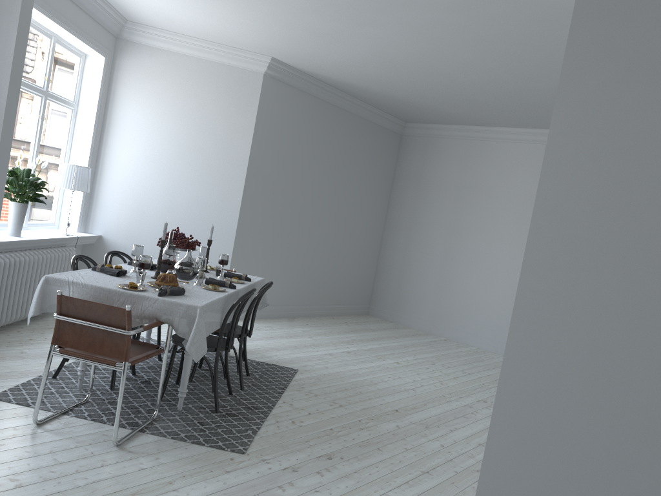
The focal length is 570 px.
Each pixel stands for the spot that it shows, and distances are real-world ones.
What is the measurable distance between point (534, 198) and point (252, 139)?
420 centimetres

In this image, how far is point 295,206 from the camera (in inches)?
317

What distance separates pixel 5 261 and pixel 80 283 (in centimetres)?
173

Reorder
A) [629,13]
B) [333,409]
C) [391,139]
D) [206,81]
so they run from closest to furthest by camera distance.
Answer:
[629,13] → [333,409] → [206,81] → [391,139]

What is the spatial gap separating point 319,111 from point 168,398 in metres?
5.04

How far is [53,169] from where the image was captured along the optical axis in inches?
251

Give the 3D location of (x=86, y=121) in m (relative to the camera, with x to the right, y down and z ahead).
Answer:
(-2.81, -1.45, 6.59)

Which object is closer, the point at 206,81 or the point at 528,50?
the point at 528,50

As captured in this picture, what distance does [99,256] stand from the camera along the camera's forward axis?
6898mm

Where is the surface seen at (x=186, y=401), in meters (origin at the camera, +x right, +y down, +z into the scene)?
(-1.06, 1.14, 4.24)

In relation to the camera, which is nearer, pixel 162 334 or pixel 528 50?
pixel 528 50

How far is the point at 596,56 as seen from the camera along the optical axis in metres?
1.75

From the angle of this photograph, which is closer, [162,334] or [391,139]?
[162,334]

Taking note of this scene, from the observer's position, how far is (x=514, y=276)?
849 centimetres

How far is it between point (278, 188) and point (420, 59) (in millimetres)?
2648

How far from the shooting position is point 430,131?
942cm

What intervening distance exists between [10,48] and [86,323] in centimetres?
235

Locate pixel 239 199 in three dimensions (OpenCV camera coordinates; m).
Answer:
(-1.15, -0.62, 7.23)

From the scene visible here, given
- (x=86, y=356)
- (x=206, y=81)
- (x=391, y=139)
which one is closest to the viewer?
(x=86, y=356)

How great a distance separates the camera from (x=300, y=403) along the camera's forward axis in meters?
4.66

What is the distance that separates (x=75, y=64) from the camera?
21.1 ft

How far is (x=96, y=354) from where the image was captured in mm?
3332

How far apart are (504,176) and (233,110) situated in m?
4.20
